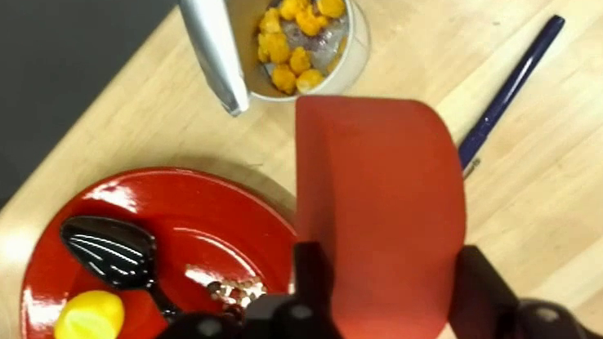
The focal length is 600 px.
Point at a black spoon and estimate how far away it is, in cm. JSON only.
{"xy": [109, 251], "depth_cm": 45.2}
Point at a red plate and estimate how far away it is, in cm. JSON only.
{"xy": [216, 197], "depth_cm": 43.4}
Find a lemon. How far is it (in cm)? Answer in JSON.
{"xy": [88, 323], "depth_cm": 46.2}
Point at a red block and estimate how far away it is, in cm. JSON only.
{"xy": [386, 194], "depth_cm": 15.2}
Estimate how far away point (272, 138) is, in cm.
43.9
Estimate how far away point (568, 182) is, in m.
0.39
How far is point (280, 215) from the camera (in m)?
0.42
